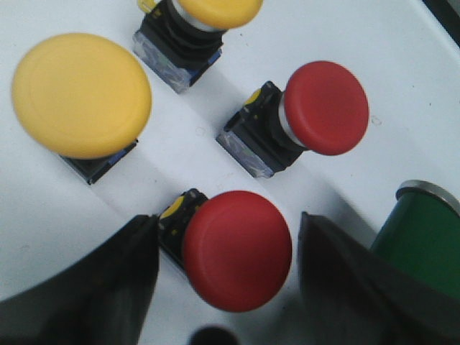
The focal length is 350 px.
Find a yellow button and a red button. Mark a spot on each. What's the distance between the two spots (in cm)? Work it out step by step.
Yellow button: at (82, 95), depth ≈ 10.2 cm
Red button: at (237, 240), depth ≈ 11.3 cm
Gap in the image plane ≈ 6.3 cm
Depth gap = 11.3 − 10.2 = 1.1 cm
Distance = √(gap in the image plane² + depth gap²) = √(6.3² + 1.1²) = 6.4 cm
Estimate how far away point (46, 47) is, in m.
0.102
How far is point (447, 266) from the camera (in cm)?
15.3
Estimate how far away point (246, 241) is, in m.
0.114
